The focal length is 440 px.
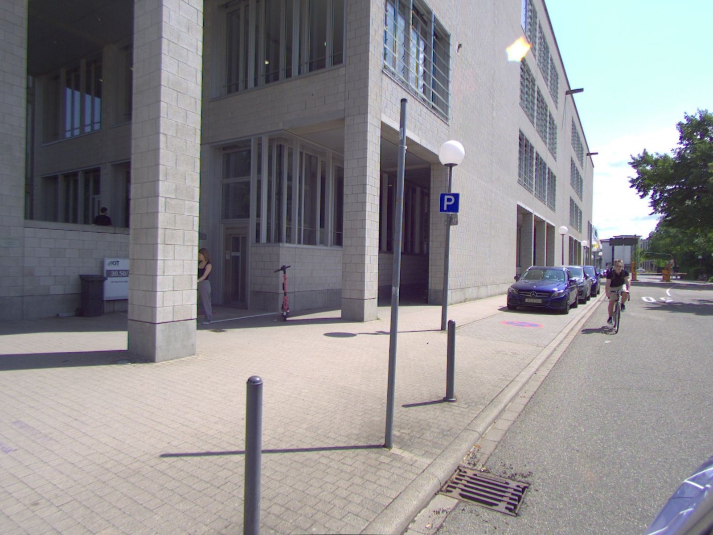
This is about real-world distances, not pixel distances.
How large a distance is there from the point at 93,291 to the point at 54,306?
83cm

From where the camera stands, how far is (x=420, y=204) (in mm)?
21669

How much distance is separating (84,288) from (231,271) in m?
4.35

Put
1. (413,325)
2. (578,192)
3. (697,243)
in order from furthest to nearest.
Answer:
(697,243) → (578,192) → (413,325)

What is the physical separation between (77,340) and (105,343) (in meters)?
0.50

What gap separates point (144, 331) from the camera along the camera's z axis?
228 inches

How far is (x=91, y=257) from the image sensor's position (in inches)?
405

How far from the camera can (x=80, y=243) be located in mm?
10065

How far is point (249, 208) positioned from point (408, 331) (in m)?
5.83

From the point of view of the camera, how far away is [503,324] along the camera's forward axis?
10.8 metres

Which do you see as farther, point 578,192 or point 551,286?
point 578,192

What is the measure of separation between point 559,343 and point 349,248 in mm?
4873

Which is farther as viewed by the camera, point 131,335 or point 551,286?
point 551,286

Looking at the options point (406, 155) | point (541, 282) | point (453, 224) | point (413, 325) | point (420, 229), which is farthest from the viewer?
point (420, 229)

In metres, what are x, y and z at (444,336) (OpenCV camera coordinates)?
(1.71, 1.29, 8.72)

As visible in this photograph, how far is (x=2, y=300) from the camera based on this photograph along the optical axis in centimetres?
879

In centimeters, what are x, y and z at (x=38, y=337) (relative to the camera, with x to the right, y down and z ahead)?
(-490, 104, 669)

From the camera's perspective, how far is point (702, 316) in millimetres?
13917

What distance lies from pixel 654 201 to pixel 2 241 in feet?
208

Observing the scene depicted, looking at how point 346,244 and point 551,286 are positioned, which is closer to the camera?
point 346,244

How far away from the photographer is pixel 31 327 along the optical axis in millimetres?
7911

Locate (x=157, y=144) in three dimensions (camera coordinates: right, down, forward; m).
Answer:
(-2.60, -1.55, 5.68)

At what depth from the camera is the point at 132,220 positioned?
235 inches
